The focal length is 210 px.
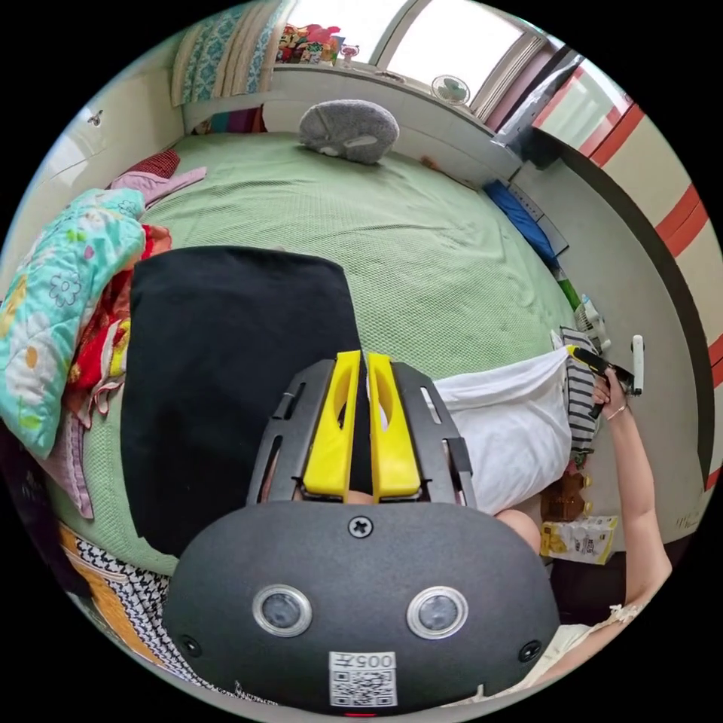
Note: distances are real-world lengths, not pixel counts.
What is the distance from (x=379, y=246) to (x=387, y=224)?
0.112 meters

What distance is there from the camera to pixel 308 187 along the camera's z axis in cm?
44.7

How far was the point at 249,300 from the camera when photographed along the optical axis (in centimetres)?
18.9

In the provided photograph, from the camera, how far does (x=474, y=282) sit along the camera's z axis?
1.577 ft

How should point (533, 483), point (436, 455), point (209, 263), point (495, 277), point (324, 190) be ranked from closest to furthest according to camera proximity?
point (436, 455) < point (209, 263) < point (533, 483) < point (324, 190) < point (495, 277)

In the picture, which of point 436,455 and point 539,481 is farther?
point 539,481

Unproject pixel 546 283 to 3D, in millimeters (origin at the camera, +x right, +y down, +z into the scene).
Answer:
(825, -371, 701)

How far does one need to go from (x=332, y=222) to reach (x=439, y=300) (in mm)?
293

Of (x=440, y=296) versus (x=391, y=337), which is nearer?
(x=391, y=337)

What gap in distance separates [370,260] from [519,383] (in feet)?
1.388

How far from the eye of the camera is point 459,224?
615 millimetres

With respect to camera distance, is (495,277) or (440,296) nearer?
(440,296)

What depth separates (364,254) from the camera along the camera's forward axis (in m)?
0.393

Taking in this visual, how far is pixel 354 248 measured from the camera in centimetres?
39.1

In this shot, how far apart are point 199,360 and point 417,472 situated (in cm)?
17.8

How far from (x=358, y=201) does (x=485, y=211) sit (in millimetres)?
779

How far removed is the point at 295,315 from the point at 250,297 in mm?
52

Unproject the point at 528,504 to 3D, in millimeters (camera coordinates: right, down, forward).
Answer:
(417, 355, 368)

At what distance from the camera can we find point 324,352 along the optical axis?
230mm

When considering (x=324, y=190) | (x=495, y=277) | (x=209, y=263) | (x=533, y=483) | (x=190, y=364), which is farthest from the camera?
(x=495, y=277)

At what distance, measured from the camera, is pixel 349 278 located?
365 millimetres

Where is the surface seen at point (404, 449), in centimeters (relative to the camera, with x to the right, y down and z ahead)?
(1.4, 3.1, 7.3)

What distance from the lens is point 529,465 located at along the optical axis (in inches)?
13.46
